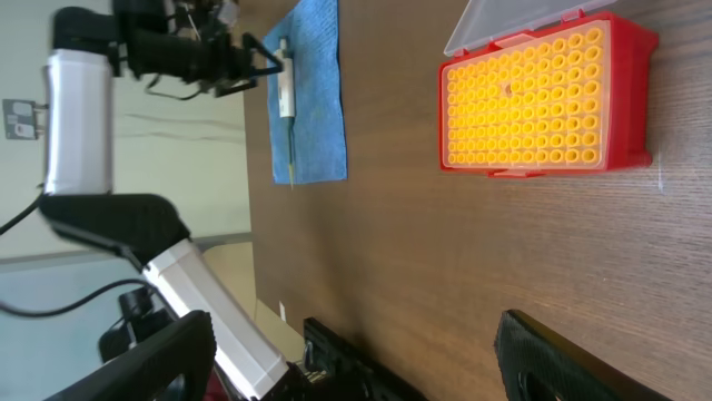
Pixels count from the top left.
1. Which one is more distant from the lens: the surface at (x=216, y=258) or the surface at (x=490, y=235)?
the surface at (x=216, y=258)
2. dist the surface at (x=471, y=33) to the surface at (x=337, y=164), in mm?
~275 millimetres
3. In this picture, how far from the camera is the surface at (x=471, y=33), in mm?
Roughly 316 millimetres from the viewpoint.
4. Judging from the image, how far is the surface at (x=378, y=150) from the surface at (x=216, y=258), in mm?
It's about 1340 millimetres.
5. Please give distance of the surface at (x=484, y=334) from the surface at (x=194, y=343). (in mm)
Around 308 millimetres.
